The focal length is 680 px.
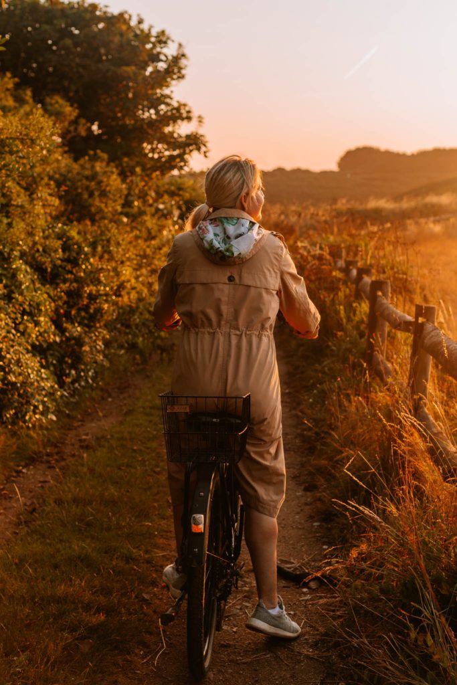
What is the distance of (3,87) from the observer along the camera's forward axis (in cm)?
1013

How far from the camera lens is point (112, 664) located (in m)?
3.43

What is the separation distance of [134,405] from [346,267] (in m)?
4.66

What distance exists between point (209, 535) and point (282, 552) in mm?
1806

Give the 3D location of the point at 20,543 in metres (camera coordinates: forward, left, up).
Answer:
(4.60, 1.41, -1.36)

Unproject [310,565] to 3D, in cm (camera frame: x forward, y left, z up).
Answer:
(449, -54, -148)

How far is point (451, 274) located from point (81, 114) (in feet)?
28.1

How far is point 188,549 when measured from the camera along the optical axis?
2863mm

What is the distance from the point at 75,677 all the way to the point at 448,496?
2067mm

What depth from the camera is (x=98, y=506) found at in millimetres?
5215

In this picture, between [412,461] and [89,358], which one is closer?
[412,461]

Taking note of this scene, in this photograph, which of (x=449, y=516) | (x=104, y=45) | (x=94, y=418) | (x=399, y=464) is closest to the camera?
(x=449, y=516)

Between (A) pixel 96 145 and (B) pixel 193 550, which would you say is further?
(A) pixel 96 145

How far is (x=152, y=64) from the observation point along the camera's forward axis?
14.5 m

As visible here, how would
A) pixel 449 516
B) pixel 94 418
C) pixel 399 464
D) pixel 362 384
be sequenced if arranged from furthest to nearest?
pixel 94 418 > pixel 362 384 > pixel 399 464 > pixel 449 516

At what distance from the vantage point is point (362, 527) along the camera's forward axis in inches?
179

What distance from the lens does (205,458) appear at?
9.72 feet

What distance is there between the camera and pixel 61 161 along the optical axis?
9430 mm

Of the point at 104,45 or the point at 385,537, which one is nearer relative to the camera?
the point at 385,537

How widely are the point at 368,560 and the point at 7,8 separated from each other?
1476cm

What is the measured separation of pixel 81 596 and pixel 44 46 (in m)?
13.5

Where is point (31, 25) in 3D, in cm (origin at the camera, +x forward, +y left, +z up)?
(1443, 420, 675)

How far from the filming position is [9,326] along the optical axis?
5.83 metres
